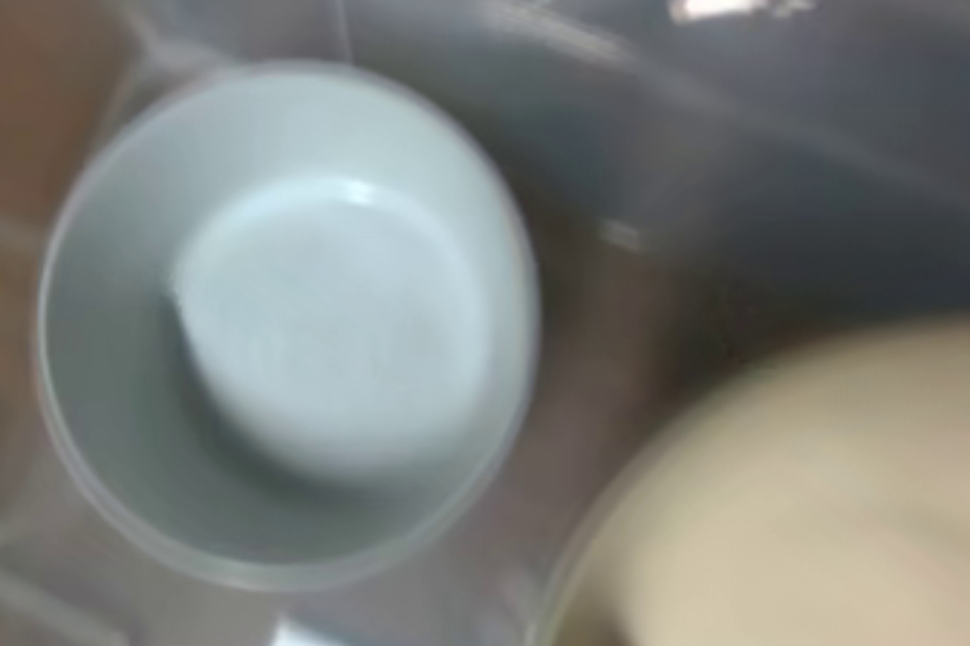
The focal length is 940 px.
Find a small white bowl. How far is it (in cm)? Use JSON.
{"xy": [287, 310], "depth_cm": 27.8}
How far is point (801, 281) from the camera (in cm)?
24.8
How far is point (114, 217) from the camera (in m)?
0.246
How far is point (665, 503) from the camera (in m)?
0.196
